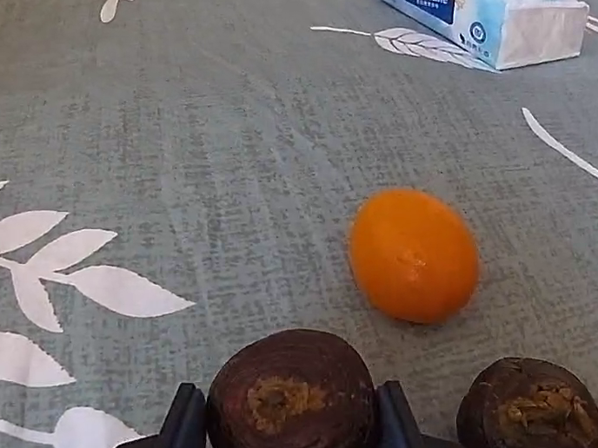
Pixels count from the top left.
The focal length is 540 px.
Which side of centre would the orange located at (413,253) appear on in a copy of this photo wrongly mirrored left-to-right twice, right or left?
Right

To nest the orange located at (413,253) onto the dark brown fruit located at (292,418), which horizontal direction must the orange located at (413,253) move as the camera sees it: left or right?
Left

